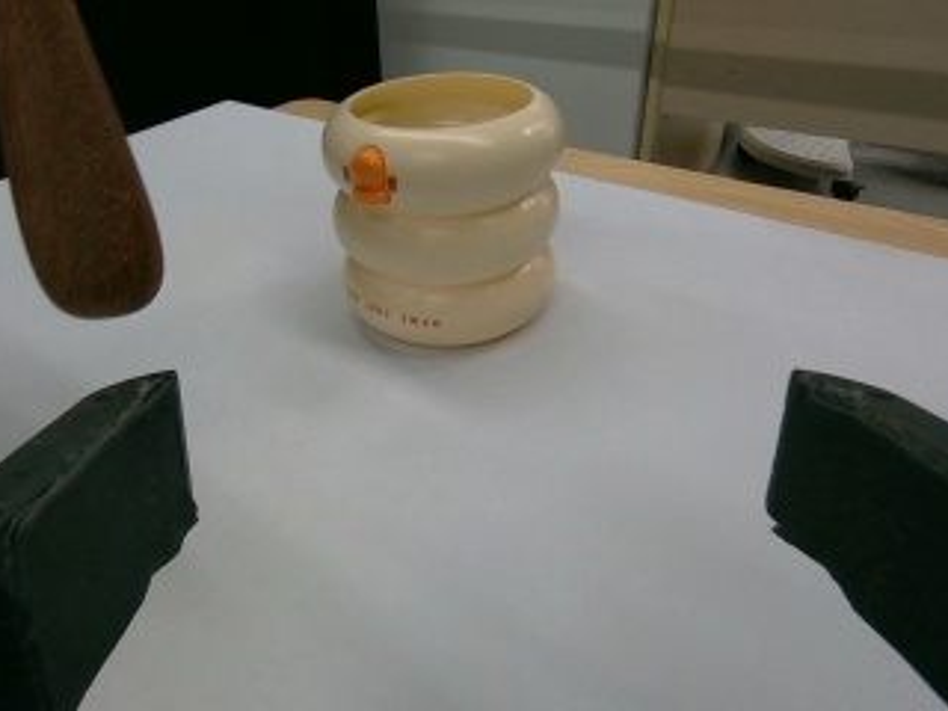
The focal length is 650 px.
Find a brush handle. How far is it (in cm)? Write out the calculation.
Position in the image: (81, 199)
Opposite edges: (7, 170), (123, 136)
Size in the image = √((123 - 7)² + (170 - 136)²) = 121 px
Actual size ≈ 2.7 cm
Depth = focal length × actual size / size in the image = 650 × 2.7 / 121 = 14.5 cm
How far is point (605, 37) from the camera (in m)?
1.37
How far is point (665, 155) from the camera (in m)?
1.56
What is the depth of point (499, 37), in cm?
151.5
